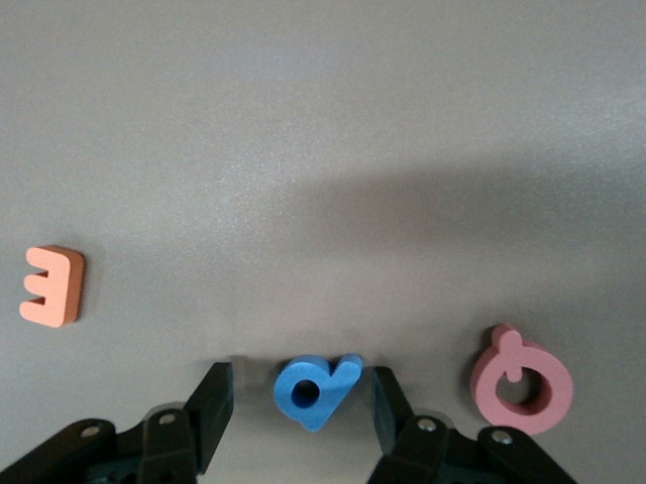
Input: What is the distance between the camera and point (578, 202)?
Output: Approx. 13.5 centimeters.
Input: Report the depth value at point (532, 393).
Output: Approx. 14.4 centimeters.
Input: 6 centimeters: is point (437, 301) farther than that from the camera?
Output: Yes.
Input: Point (325, 446): more than 30 centimeters from the lens or not?
Output: No.
Input: Tell me the distance from the viewpoint to point (558, 264).
Output: Approx. 13.8 centimeters.
Input: How far off is point (541, 26) from whoever took this picture?
Output: Approx. 13.0 centimeters.
Input: What distance is point (253, 334) from the camera at?
Output: Approx. 15.7 centimeters.
